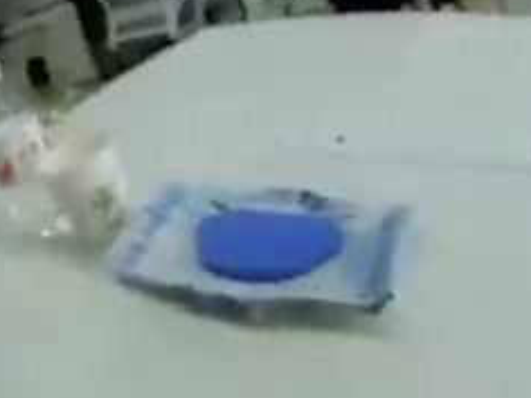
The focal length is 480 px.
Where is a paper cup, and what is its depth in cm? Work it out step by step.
Pixel: (79, 172)
Endpoints: (56, 205), (121, 164)
Size in the image = √((121 - 56)² + (205 - 164)²) = 77 px
Physical size ≈ 6.2 cm
Distance = focal length × physical size / size in the image = 480 × 6.2 / 77 = 38.6 cm
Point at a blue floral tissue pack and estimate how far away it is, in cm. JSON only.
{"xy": [235, 250], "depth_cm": 32.5}
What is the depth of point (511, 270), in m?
0.256
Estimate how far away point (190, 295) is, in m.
0.322
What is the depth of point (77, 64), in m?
4.247
